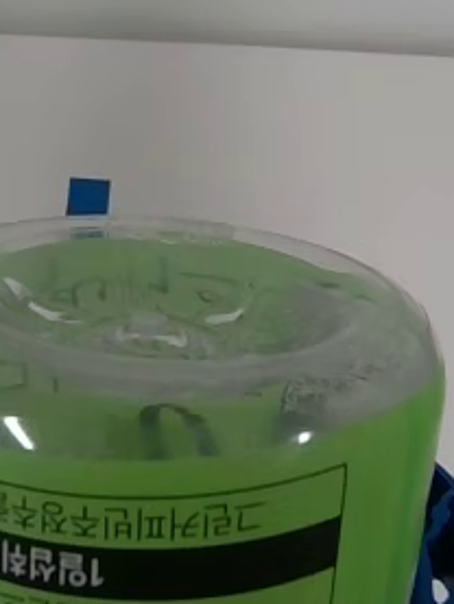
Camera-to-surface at 420,153 range (inches)? Looks like 16.9 inches.
Is the surface at 79,86 at less than 21 inches from the camera? Reply YES or NO. YES
What distance is the surface at 46,140 from the camera at (inches)? Close to 15.8 inches.
How much distance separates the camera from the surface at 186,186 (inches)? About 15.9 inches from the camera.
how far away is the surface at 361,110 from the camera in this shot
Answer in inches. The camera is 17.1 inches from the surface at 361,110.
Find the depth of the surface at 92,103. Answer in inches. Approximately 16.2 inches.
For this image, determine the depth of the surface at 166,116. Answer in inches. Approximately 16.3 inches.
